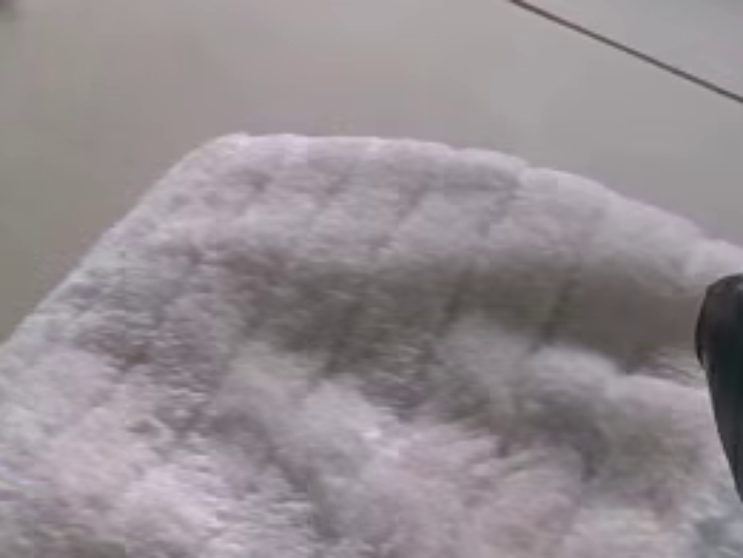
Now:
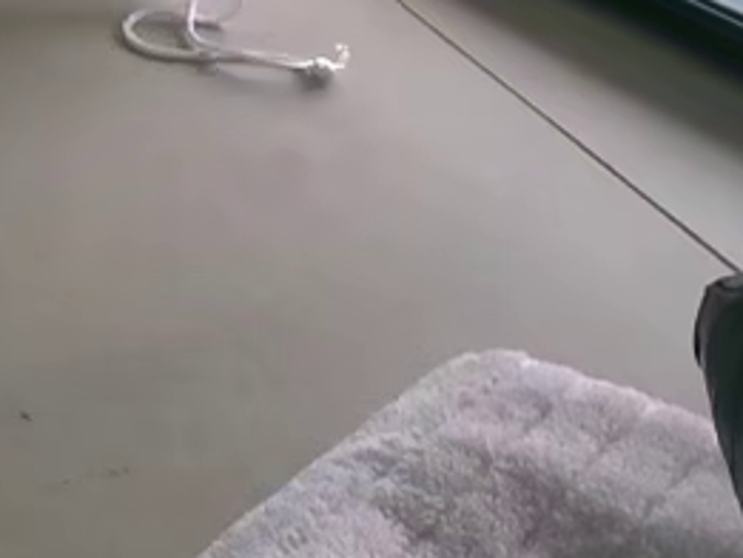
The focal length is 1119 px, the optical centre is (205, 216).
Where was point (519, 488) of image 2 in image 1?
[232, 275]
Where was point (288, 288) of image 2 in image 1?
[21, 151]
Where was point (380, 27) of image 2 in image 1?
out of view
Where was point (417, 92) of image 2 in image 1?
out of view
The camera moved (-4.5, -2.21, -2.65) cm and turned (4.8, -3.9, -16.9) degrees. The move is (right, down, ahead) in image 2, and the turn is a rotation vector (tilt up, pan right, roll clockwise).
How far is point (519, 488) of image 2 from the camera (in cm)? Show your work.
Match in image 1: (232, 275)
Lens distortion: small
Corrected for the turn = (232, 275) rotated by (-4.8, 3.9, 16.9) degrees = (276, 385)
Parallax in x = 276 − 519 = -243 px
Pixels from centre = 276 − 205 = 71 px
Depth = (focal length × move right − pixels from centre × move ahead) / parallax = (1119 × (-4.5) − 71 × (-2.65)) / (-243) = (-5035.5 − (-188.15)) / (-243) = -4847.35 / (-243) = 19.9 cm
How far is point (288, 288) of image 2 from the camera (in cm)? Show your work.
Match in image 1: (21, 151)
Lens distortion: small
Corrected for the turn = (21, 151) rotated by (-4.8, 3.9, 16.9) degrees = (111, 205)
Parallax in x = 111 − 288 = -177 px
Pixels from centre = 111 − 205 = -94 px
Depth = (focal length × move right − pixels from centre × move ahead) / parallax = (1119 × (-4.5) − (-94) × (-2.65)) / (-177) = (-5035.5 − 249.1) / (-177) = -5284.6 / (-177) = 29.9 cm
